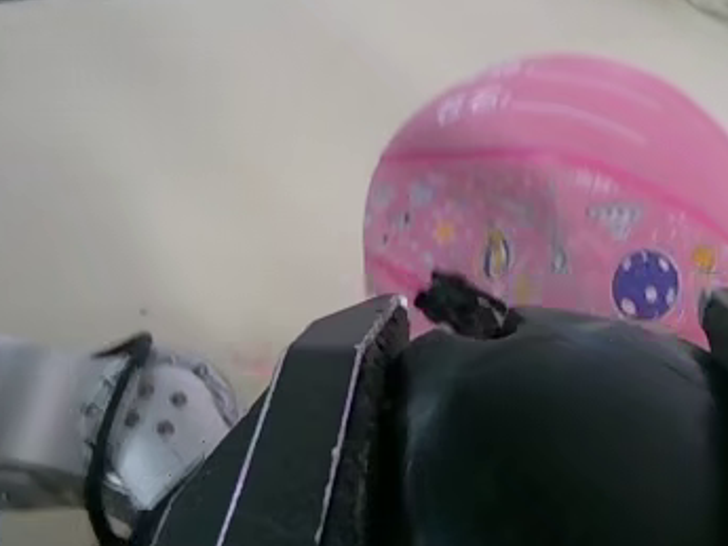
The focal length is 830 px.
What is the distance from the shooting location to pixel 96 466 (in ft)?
0.999

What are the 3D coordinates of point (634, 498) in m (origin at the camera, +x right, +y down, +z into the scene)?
(0.022, 0.019, 0.065)

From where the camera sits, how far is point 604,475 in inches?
2.61

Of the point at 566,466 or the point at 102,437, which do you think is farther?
the point at 102,437

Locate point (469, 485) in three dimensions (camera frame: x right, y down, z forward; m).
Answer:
(0.009, 0.018, 0.067)

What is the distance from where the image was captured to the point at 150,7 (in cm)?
76.4

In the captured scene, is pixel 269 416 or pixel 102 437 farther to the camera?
pixel 102 437

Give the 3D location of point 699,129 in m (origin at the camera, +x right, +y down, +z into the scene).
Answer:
(0.131, -0.056, 0.304)

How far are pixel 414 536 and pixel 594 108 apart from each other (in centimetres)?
26.0

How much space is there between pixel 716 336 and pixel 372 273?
0.280 m

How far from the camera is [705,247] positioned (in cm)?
28.5

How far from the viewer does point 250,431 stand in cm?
7.0

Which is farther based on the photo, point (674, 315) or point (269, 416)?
point (674, 315)

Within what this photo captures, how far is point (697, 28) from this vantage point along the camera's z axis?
65.9 cm

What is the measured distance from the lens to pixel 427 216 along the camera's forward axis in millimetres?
323

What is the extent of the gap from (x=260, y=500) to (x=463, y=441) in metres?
0.018

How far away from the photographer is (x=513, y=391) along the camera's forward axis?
0.072 metres

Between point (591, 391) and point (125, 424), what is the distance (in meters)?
0.266

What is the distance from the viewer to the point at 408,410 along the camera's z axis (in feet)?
0.249

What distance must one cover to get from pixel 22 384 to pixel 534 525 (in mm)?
293
